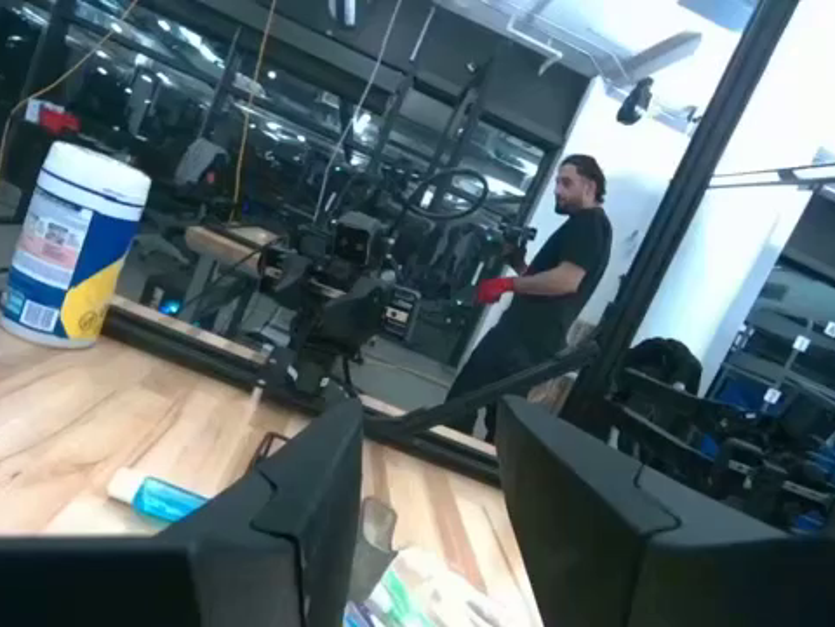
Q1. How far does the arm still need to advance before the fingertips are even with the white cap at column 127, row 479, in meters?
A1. 0.273m

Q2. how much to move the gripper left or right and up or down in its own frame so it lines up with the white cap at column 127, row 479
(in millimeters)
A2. 212mm left; 213mm down

